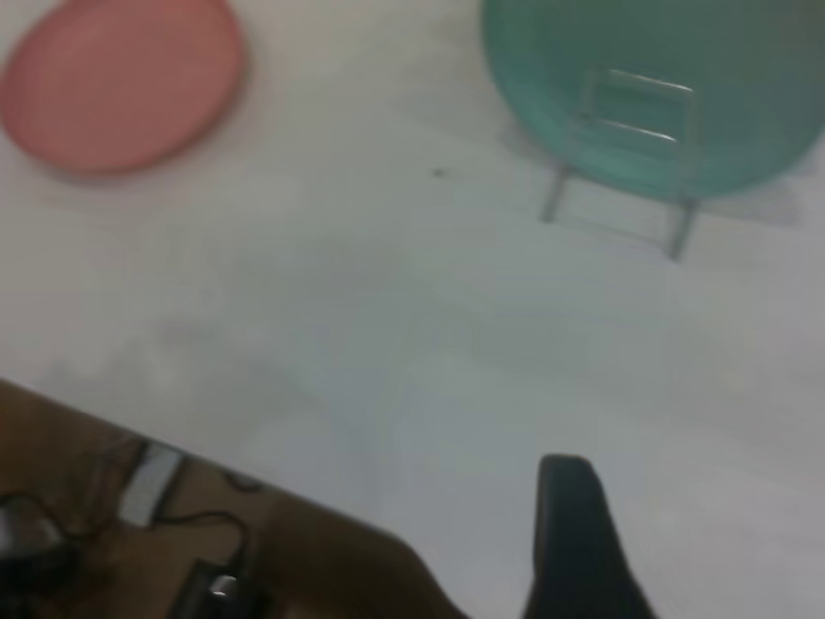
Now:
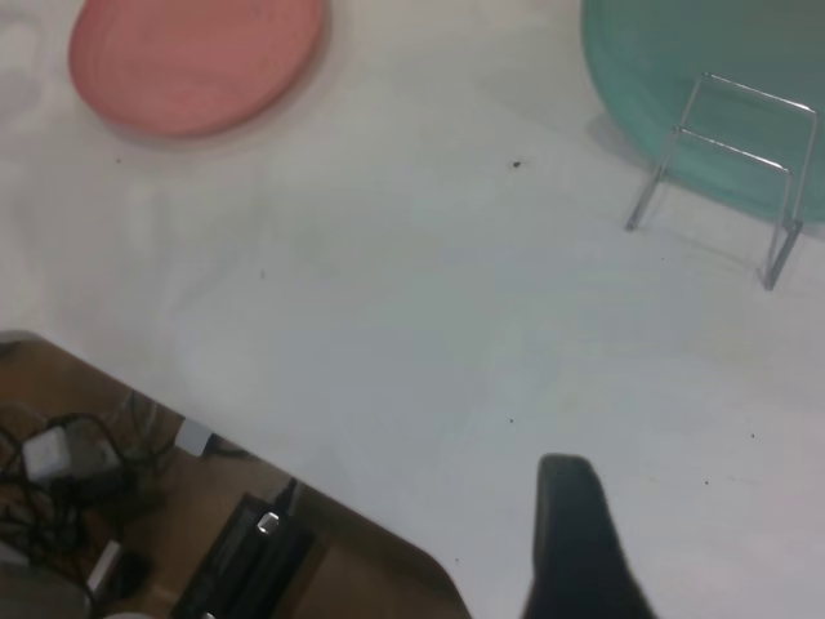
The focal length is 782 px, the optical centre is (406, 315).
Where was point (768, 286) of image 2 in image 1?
[674, 259]
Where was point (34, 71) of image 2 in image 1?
out of view
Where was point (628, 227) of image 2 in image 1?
[545, 220]
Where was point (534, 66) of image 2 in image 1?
[445, 86]
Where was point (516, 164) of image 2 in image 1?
[437, 173]
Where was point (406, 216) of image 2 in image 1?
[339, 227]
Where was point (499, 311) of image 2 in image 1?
[433, 304]
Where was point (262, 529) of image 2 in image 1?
[217, 592]
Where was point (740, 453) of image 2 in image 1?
[664, 407]
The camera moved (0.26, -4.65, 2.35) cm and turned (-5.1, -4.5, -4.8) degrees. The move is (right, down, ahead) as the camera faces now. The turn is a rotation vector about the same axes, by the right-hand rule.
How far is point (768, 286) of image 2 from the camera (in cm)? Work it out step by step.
In image 1: (674, 259)
Lens distortion: small
With the camera's turn undone = (674, 259) rotated by (5.1, 4.5, 4.8) degrees = (754, 212)
Shift in y = 212 - 286 = -74 px
Pixels from centre = 212 - 315 = -103 px
Depth = (focal length * move down - pixels from centre * move ahead) / shift = (782 * (-4.65) - (-103) * 2.35) / (-74) = (-3636.3 - (-242.05)) / (-74) = -3394.25 / (-74) = 45.9 cm
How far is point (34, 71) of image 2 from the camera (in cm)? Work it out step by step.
In image 1: out of view, so can't triangulate
Estimated depth ≈ 64.7 cm
